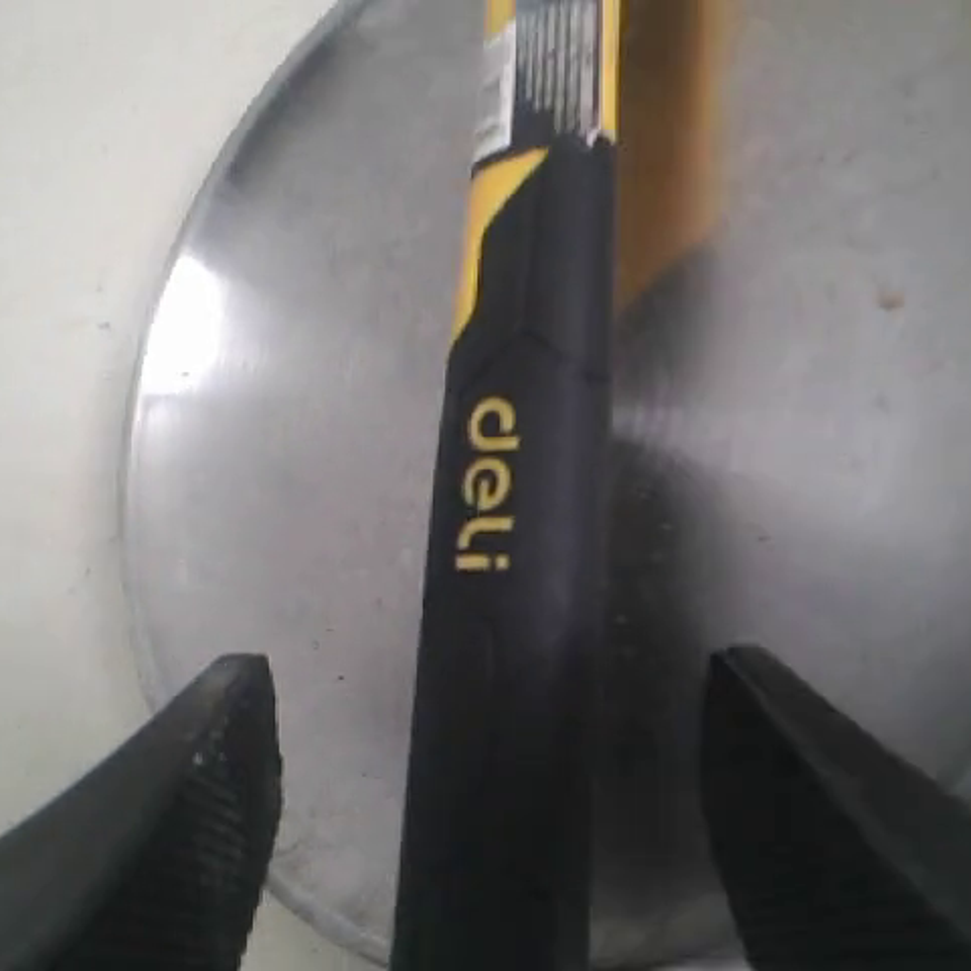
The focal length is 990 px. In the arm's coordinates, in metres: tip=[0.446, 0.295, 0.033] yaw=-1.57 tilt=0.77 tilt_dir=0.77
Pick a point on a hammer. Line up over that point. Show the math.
Hammer: pixel (516, 609)
Where the gripper would land: (493, 728)
Gap right in the image ≈ 0.008 m
Gap up in the image ≈ 0.015 m
Image right, in the arm's axes = (cos(yaw), sin(yaw)) = (cos(-1.57), sin(-1.57)) = (0.001, -1.000)
Image up, in the arm's axes = (-sin(yaw), cos(yaw)) = (1.000, 0.001)
Move = gap right × image right + gap up × image up = 0.008 × (0.001, -1.000) + 0.015 × (1.000, 0.001) = (0.015, -0.008) m
Goal = tip + move = (0.446, 0.295) + (0.015, -0.008) = (0.461, 0.287) m
Length of the move = √(0.015² + (-0.008)²) = 0.017 m
Lined up before moving (within 0.02 m)? 0.017 < 0.02, so yes
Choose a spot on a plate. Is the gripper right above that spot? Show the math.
Plate: pixel (806, 407)
Where the gripper would land: (493, 728)
Gap right in the image ≈ 0.021 m
Gap up in the image ≈ 0.050 m
Image right, in the arm's axes = (cos(yaw), sin(yaw)) = (cos(-1.57), sin(-1.57)) = (0.001, -1.000)
Image up, in the arm's axes = (-sin(yaw), cos(yaw)) = (1.000, 0.001)
Move = gap right × image right + gap up × image up = 0.021 × (0.001, -1.000) + 0.050 × (1.000, 0.001) = (0.050, -0.021) m
Goal = tip + move = (0.446, 0.295) + (0.050, -0.021) = (0.496, 0.274) m
Length of the move = √(0.050² + (-0.021)²) = 0.054 m
Lined up (within 0.02 m)? 0.054 ≥ 0.02, so no
